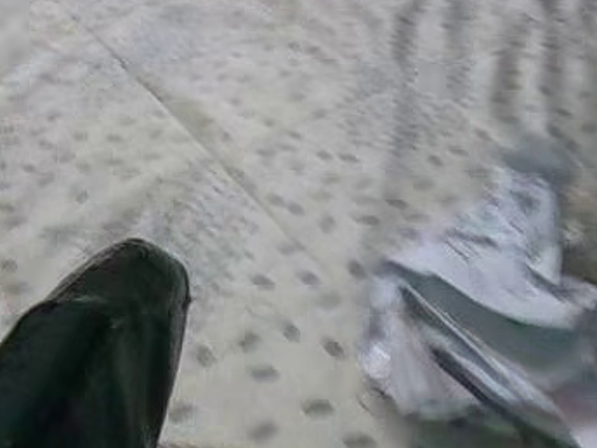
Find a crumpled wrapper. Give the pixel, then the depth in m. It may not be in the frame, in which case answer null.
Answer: (502, 320), 0.17 m
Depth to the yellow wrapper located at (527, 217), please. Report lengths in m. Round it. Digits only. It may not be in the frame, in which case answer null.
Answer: null
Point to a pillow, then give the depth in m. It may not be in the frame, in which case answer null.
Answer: null
